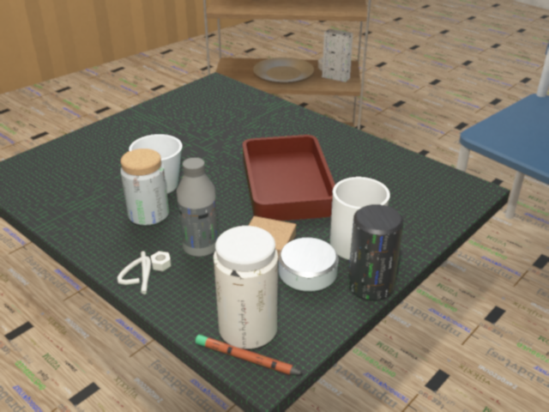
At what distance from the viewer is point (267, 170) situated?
3.790ft

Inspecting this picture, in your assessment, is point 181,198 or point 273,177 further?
point 273,177

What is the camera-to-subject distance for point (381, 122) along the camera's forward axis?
277.5 centimetres

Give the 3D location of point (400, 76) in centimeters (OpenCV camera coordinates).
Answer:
(62.2, -63.9, 316.2)

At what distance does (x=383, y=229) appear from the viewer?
81.7 cm

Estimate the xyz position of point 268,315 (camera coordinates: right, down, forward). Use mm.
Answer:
(-7, 135, 789)

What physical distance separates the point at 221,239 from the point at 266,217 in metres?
0.271

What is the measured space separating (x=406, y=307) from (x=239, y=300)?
118.5 cm

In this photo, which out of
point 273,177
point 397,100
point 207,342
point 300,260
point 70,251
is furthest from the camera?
point 397,100

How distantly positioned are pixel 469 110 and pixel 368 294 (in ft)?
7.206

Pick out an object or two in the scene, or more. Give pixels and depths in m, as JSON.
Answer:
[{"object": "marker", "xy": [247, 355], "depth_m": 0.791}]

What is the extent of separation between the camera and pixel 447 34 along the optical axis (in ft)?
11.908

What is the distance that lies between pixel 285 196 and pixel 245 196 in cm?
6.8

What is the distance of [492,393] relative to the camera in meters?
1.604

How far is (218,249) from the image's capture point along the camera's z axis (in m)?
0.748

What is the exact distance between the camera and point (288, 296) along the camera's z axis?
0.892m

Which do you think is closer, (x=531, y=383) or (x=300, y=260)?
(x=300, y=260)

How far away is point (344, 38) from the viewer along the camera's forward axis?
2318 mm
